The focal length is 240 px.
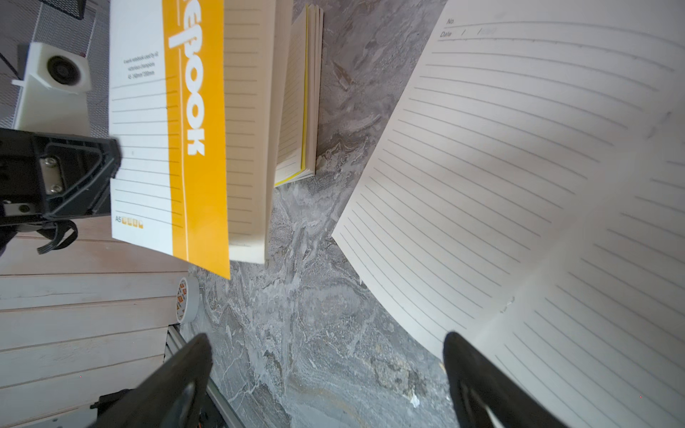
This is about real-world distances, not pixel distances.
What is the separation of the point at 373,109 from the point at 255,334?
31.8 cm

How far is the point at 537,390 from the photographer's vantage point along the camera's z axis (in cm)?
12.9

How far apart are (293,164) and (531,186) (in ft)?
0.72

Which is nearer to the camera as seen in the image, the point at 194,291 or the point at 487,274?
the point at 487,274

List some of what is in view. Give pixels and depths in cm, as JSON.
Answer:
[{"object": "cream lined open book", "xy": [519, 166], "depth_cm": 14.7}]

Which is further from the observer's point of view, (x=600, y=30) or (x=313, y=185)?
(x=313, y=185)

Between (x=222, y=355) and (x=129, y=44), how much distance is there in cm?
41.9

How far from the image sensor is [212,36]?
13.3 cm

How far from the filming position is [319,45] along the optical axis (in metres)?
0.32

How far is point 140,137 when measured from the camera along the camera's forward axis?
175mm

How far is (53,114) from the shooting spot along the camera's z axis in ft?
0.65

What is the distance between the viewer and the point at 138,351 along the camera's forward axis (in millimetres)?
617

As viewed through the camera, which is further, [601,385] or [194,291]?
[194,291]

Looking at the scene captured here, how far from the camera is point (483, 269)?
154mm

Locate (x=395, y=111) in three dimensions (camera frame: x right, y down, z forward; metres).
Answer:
(0.060, -0.084, 0.217)

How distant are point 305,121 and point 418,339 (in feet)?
0.78

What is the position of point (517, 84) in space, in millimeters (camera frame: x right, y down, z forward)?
(121, -76, 153)

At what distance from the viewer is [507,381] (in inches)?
2.67
